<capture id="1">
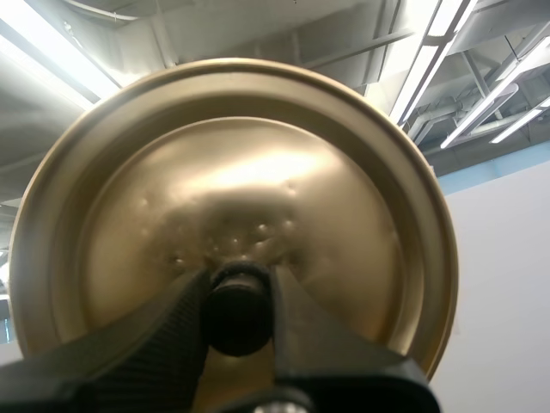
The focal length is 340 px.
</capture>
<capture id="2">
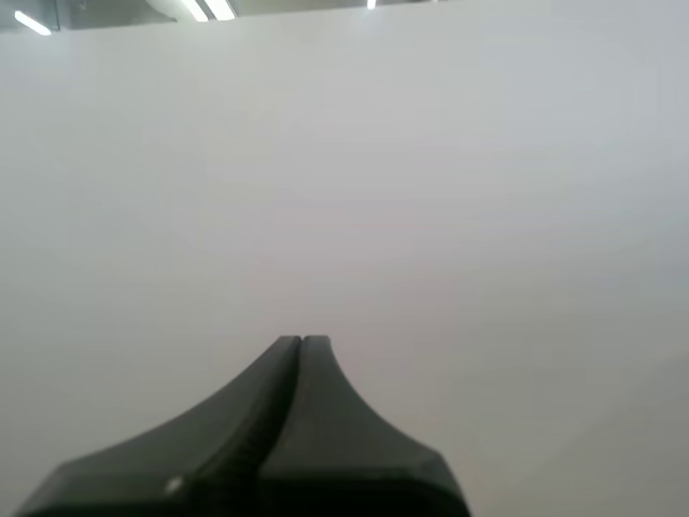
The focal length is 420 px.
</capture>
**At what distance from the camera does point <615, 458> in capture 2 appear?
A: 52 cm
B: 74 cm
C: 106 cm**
A

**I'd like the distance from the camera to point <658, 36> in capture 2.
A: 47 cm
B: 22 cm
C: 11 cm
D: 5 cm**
A

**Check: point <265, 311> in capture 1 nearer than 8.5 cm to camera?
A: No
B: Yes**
A

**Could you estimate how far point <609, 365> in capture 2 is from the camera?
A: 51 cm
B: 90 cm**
A

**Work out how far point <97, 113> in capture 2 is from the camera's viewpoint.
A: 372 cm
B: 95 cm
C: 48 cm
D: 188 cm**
C

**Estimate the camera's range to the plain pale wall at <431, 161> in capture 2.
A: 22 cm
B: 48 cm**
B

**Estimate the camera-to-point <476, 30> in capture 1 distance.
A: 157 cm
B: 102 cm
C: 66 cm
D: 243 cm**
D

